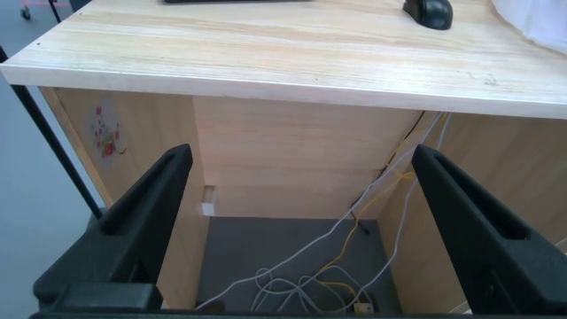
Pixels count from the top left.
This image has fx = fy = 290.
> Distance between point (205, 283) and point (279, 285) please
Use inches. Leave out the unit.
10.1
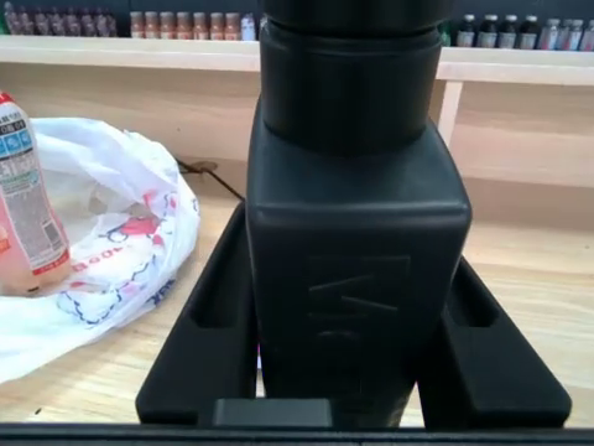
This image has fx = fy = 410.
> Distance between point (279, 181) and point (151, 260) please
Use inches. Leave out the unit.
11.5
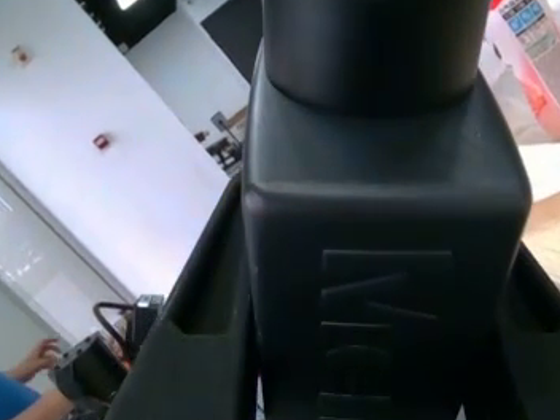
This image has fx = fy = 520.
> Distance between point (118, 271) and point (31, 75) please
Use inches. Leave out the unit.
51.3
